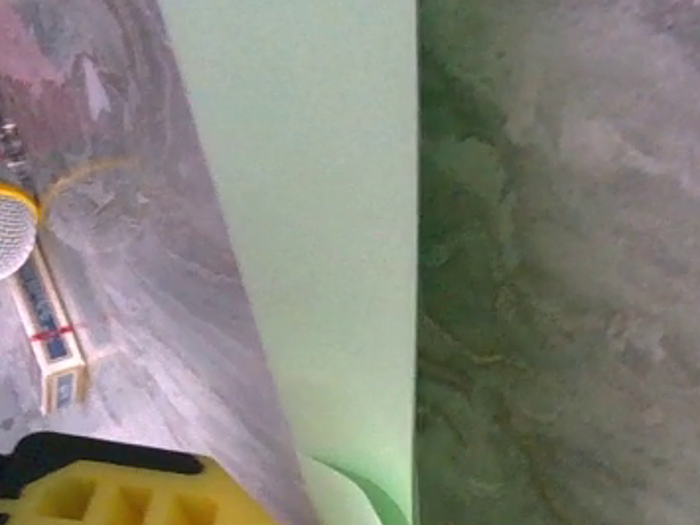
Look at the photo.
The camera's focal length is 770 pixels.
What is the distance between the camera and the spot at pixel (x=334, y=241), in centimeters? 13.0 centimeters
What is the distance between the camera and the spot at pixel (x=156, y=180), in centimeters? 20.4 centimeters
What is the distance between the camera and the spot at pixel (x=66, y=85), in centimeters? 25.8 centimeters
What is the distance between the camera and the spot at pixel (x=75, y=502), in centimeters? 15.9 centimeters
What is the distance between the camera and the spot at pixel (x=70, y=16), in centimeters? 23.1 centimeters
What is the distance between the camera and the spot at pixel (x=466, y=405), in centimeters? 11.1 centimeters
